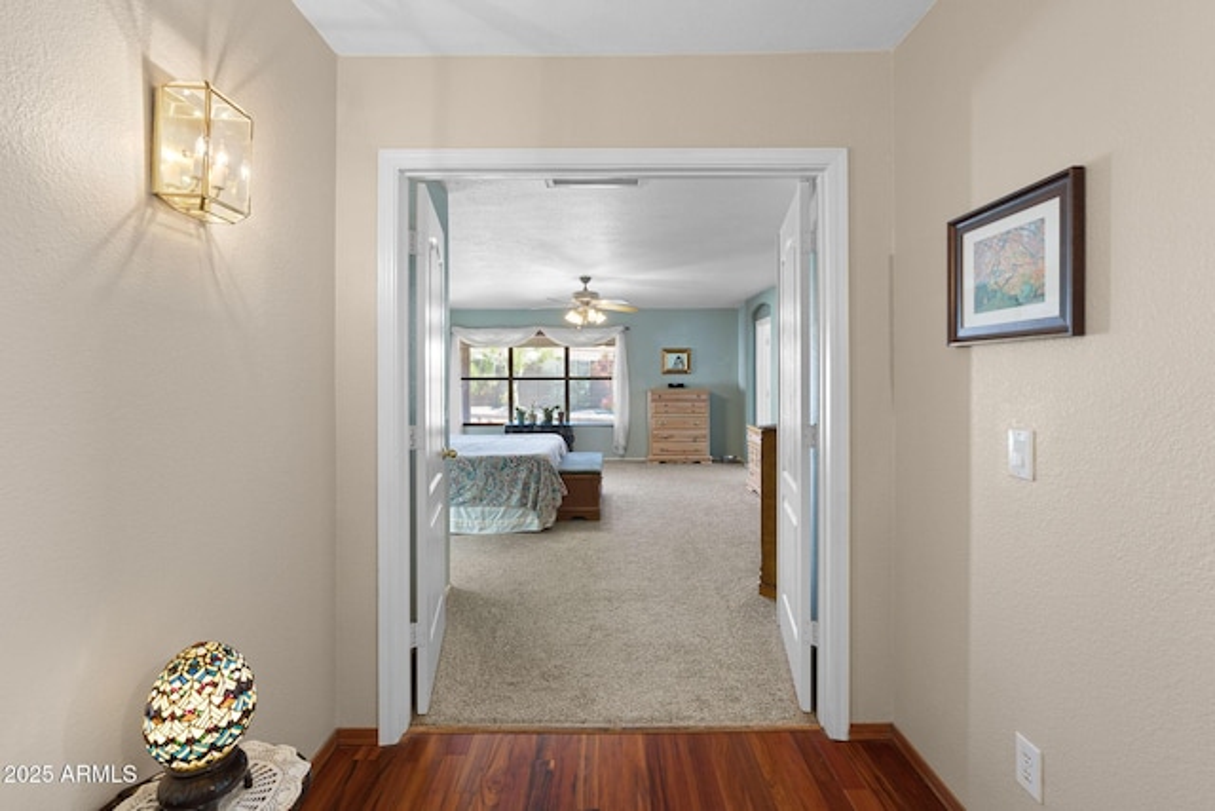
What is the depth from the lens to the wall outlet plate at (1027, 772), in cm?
155.4
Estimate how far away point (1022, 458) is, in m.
1.58
